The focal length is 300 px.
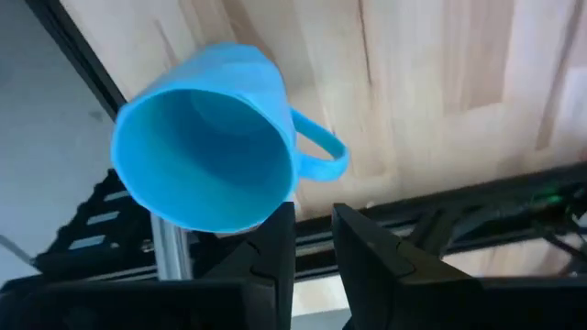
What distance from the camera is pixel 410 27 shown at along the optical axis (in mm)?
197

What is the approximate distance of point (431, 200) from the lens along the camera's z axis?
28.6cm

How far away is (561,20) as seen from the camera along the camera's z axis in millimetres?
194

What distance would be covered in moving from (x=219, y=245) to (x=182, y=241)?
0.184ft

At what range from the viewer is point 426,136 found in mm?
249

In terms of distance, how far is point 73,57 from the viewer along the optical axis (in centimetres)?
21.0

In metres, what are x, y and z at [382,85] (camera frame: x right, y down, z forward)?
(0.067, -0.059, 0.222)

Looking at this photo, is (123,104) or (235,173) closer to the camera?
(235,173)

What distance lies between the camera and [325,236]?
0.307 m

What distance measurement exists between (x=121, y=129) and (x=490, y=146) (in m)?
0.274

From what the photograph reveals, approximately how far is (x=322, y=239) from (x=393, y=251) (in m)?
0.244

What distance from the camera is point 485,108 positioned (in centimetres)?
23.3

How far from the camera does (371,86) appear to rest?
0.731 ft

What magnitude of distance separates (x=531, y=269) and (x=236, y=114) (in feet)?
1.329

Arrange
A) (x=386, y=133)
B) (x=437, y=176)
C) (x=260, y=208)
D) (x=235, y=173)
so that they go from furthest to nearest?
(x=437, y=176) → (x=386, y=133) → (x=235, y=173) → (x=260, y=208)

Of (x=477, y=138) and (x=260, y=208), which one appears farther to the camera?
(x=477, y=138)

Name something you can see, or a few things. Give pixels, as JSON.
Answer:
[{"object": "handle", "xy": [321, 157]}, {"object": "light-blue mug", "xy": [206, 137]}]

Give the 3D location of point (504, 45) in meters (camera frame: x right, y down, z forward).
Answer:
(0.146, -0.082, 0.204)
